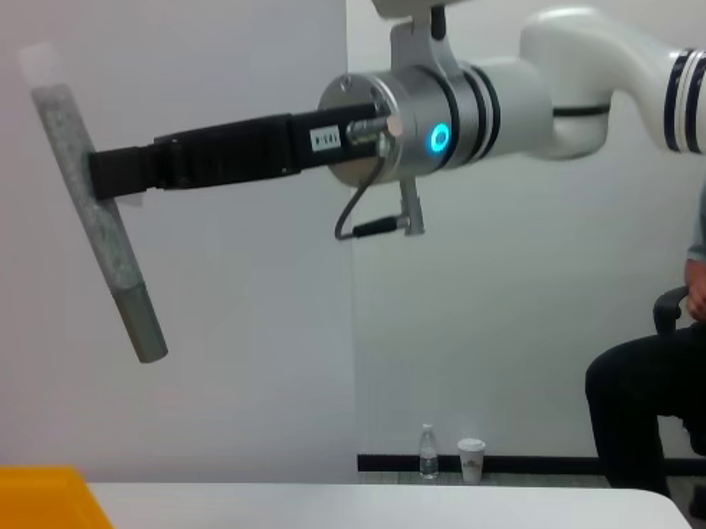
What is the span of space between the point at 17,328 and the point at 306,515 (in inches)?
12.59

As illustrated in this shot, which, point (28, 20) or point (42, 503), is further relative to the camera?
point (28, 20)

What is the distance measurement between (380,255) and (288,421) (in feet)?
5.83

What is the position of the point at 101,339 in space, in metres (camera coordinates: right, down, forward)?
(-0.231, 0.069, 0.799)

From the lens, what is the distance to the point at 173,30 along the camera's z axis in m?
0.76

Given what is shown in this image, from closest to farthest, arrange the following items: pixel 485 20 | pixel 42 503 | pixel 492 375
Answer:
1. pixel 42 503
2. pixel 485 20
3. pixel 492 375

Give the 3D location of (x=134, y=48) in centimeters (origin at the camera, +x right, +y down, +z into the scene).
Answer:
(-18.9, -18.8, 76.1)

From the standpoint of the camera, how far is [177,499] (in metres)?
0.74

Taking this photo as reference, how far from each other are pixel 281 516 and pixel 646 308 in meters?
2.10

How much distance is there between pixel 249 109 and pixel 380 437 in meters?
2.07

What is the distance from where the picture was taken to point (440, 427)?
270.4 cm

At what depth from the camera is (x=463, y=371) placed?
264.9cm

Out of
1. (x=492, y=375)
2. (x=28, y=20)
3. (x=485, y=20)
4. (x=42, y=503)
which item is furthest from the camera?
(x=492, y=375)

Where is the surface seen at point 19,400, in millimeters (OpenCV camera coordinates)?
(-309, 126, 807)

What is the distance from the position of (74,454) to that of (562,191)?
1.94 meters

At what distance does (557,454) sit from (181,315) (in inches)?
82.09

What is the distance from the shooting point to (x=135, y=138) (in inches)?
30.40

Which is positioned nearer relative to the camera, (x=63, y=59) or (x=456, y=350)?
(x=63, y=59)

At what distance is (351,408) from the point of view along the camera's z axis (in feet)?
2.65

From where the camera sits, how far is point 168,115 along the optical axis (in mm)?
769

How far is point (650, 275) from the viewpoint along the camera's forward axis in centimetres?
256.6

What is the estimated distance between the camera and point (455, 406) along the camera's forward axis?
267.9 cm
